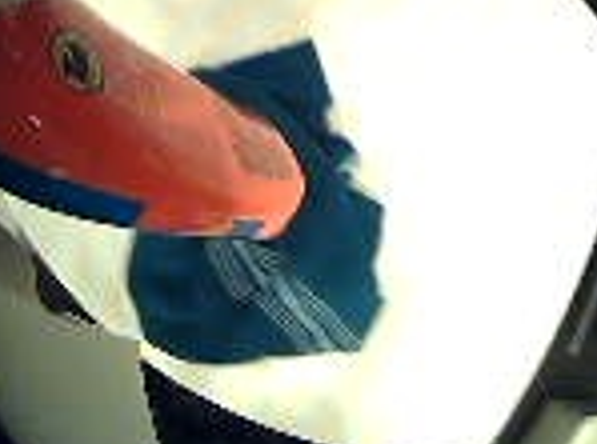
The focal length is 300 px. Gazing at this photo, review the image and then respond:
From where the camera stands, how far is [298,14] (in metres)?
0.35

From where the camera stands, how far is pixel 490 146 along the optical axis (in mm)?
366

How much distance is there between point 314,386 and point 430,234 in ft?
0.85

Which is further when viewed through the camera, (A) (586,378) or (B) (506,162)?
(A) (586,378)

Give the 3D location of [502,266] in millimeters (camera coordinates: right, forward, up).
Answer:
(285, 390, -83)

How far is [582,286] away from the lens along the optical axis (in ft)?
3.39

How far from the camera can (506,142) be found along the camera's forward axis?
1.196 ft

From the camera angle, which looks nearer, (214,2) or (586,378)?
(214,2)

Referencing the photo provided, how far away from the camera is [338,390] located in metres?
0.42

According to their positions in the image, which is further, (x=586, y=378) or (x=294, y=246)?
(x=586, y=378)

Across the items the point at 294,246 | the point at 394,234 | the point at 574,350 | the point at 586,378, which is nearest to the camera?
the point at 294,246

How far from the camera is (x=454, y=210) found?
38.0cm

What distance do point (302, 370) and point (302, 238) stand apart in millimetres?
200

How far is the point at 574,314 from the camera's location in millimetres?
1046

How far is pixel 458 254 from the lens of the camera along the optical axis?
1.275 feet

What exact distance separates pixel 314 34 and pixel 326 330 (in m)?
0.35

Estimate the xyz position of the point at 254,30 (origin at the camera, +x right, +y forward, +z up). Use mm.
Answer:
(-76, 358, 228)

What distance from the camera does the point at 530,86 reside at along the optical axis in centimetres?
34.9

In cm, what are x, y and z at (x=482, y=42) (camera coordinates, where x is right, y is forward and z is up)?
(25.8, 34.3, 27.0)

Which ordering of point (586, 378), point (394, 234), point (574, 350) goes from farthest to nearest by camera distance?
point (586, 378) > point (574, 350) > point (394, 234)

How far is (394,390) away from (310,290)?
216mm

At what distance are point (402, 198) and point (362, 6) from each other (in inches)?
10.64

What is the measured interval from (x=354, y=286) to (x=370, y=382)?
17.7 cm
